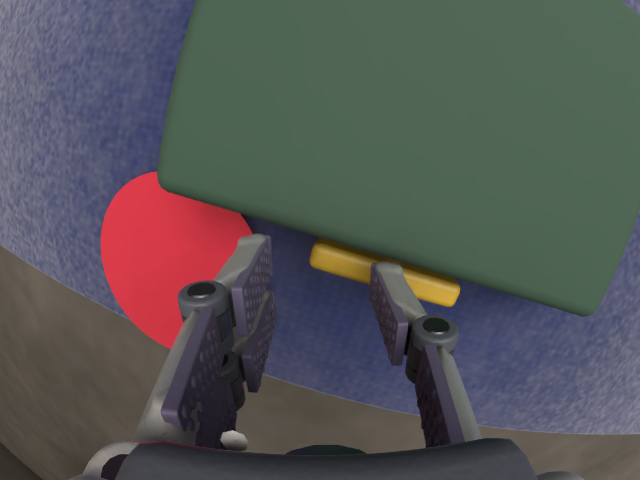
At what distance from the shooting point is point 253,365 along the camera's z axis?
10.6cm

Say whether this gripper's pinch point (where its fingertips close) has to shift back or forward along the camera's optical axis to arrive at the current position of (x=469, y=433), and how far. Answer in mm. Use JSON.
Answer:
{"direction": "back", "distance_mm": 73}

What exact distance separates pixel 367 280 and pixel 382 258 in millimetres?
14

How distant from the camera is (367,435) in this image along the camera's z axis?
0.963 feet

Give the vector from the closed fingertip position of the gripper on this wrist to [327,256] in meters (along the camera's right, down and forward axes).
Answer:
(0.003, -0.016, 0.032)

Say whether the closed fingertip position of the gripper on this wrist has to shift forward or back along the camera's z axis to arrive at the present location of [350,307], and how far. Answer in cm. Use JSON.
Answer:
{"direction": "forward", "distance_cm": 10.9}

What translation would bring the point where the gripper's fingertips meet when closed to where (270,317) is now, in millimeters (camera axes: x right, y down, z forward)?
(-22, 8, 6)

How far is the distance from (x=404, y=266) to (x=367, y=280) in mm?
20

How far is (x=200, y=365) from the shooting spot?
0.068 meters

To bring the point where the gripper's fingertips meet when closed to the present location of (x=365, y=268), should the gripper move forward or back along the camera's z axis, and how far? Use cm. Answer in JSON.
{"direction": "forward", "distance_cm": 3.1}

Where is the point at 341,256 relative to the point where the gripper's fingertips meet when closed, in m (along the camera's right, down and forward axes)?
(0.010, -0.016, 0.031)

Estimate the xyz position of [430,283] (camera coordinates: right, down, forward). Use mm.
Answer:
(55, 22, 159)

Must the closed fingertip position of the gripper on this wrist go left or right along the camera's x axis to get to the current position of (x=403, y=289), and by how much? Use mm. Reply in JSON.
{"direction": "right", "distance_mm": 30}

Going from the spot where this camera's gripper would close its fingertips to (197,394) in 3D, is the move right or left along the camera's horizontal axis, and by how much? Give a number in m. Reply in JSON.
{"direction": "left", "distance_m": 0.027}

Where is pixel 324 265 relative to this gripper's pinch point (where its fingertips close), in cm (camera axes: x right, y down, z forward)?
(0.1, -1.2, 3.4)

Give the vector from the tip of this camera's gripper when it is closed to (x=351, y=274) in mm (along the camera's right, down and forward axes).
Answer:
(15, -7, 33)

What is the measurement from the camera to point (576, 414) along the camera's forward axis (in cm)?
24.3

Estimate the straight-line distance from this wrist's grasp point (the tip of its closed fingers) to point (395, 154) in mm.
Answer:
68

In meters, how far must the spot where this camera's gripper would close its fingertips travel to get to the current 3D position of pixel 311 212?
0.040

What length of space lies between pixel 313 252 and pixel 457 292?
0.076 metres
